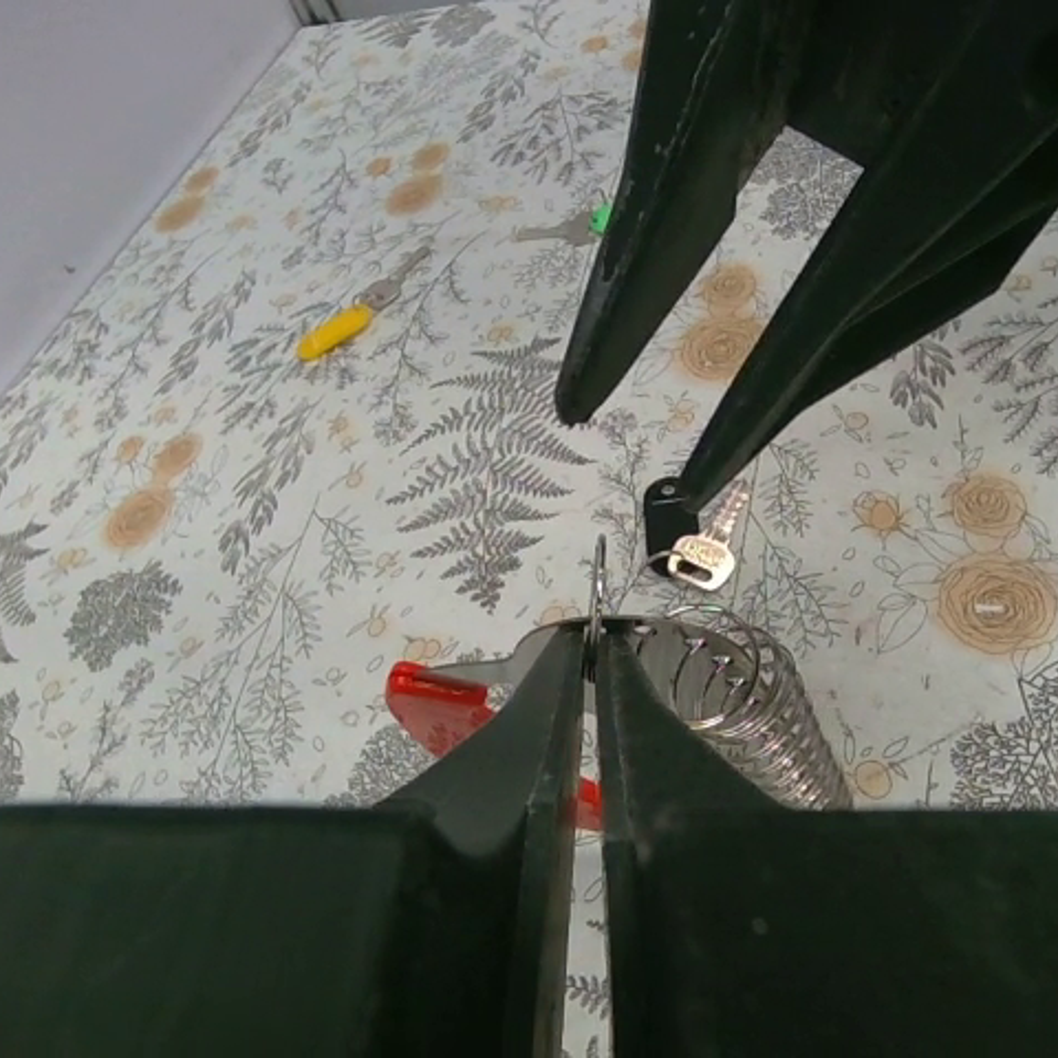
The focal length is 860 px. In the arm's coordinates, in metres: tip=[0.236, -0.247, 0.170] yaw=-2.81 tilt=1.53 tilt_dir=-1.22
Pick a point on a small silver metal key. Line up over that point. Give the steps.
Small silver metal key: pixel (702, 560)
Spot straight below the gripper: (727, 887)
Offset right in the image: about 0.001 m
Offset up in the image: about 0.120 m
Image right, in the arm's axes = (cos(yaw), sin(yaw)) = (cos(-2.81), sin(-2.81)) = (-0.946, -0.326)
Image up, in the arm's axes = (-sin(yaw), cos(yaw)) = (0.326, -0.946)
Move = offset right * image right + offset up * image up = 0.001 * (-0.946, -0.326) + 0.120 * (0.326, -0.946) = (0.038, -0.114) m
New position = tip + move = (0.236, -0.247) + (0.038, -0.114) = (0.274, -0.361) m
Length of the move = sqrt(0.038^2 + (-0.114)^2) = 0.120 m
Lined up already (within 0.02 m)? 0.120 >= 0.02, so no
